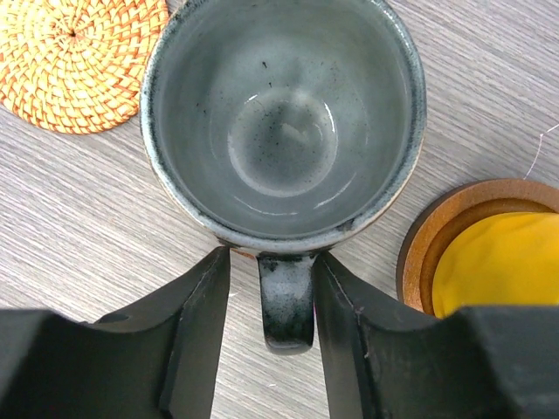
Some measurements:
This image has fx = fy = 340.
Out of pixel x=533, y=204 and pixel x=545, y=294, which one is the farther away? pixel x=533, y=204
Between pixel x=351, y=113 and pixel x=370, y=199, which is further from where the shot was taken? pixel x=351, y=113
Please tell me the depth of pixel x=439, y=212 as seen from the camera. 0.179 m
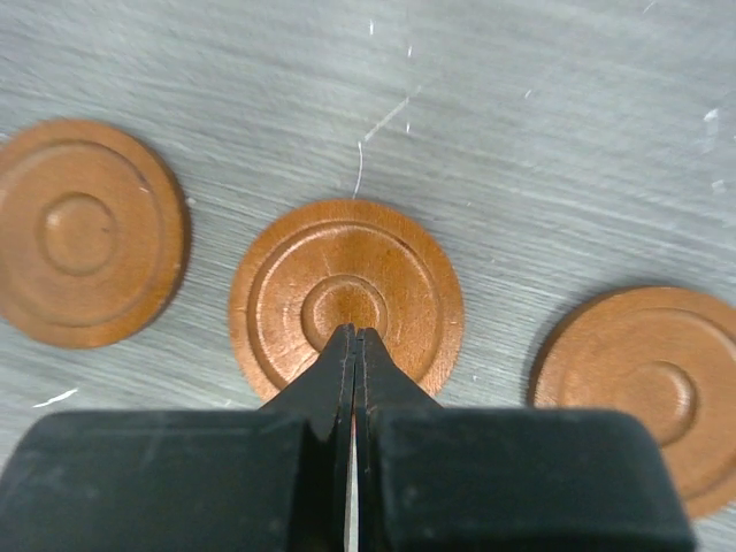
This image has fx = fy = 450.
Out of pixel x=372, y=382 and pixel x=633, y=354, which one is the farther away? pixel x=633, y=354
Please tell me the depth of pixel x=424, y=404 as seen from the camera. 0.081 m
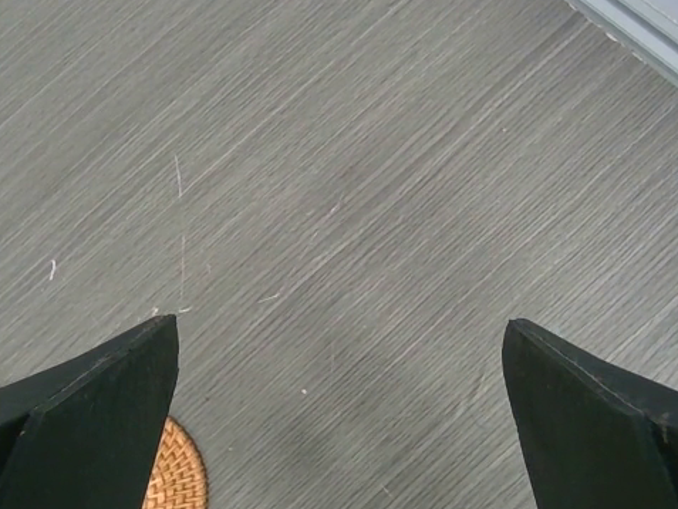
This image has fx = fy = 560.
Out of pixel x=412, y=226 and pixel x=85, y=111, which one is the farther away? pixel x=85, y=111
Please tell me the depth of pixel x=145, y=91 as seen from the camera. 0.352 m
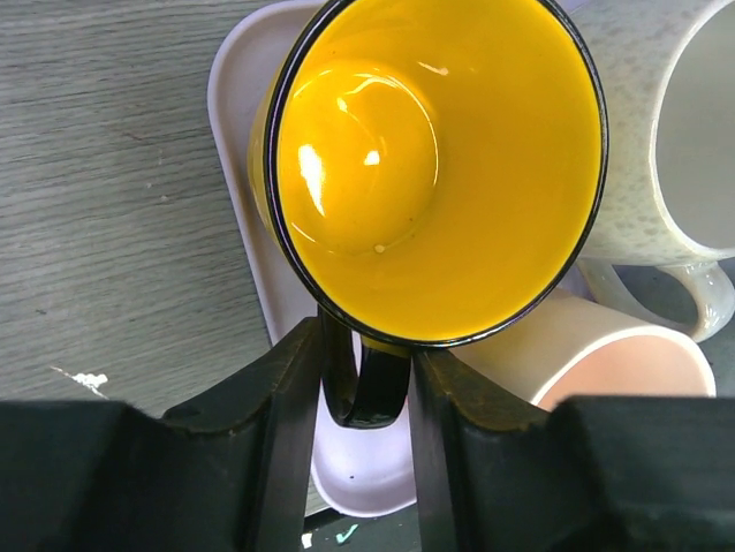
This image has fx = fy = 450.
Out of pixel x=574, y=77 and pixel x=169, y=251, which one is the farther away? pixel x=169, y=251
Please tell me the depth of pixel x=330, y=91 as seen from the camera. 0.149 m
